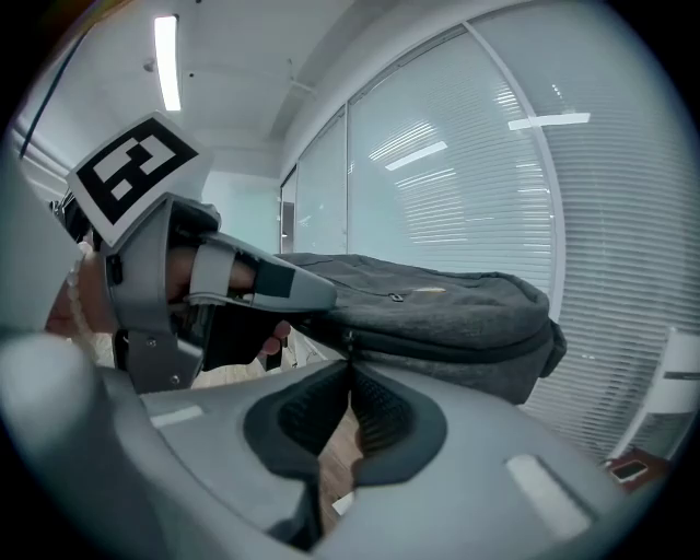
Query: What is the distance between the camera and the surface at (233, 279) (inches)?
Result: About 3.1 in.
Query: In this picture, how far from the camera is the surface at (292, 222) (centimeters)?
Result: It's about 266.9 cm away.
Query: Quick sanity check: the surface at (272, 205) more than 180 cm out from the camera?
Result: Yes
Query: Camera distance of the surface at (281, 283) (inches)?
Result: It's roughly 3.7 in from the lens.
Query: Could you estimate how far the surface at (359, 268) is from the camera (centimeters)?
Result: 34.6 cm, roughly.
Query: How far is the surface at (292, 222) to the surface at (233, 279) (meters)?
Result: Looks like 2.933 m.
